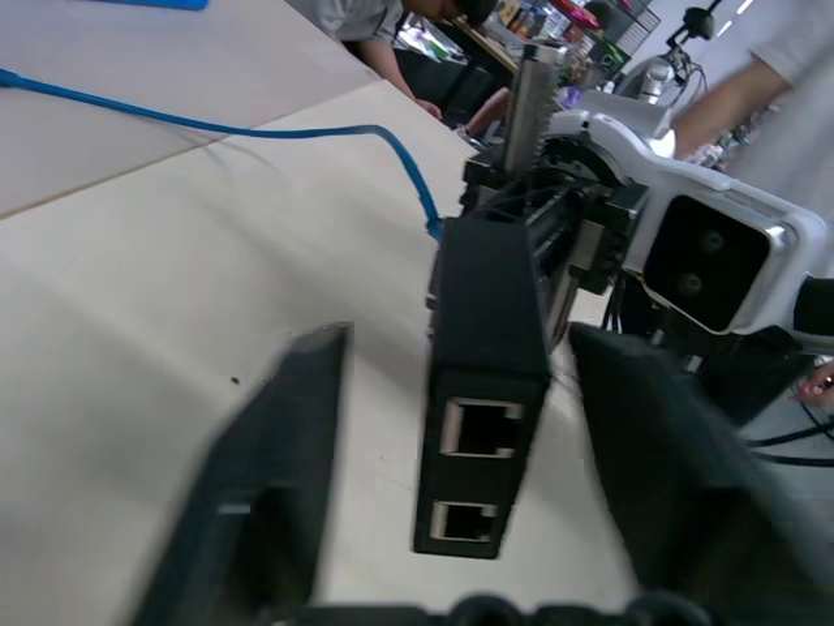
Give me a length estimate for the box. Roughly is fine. Approx. 69 millimeters.
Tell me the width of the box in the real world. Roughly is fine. Approx. 18 millimeters.
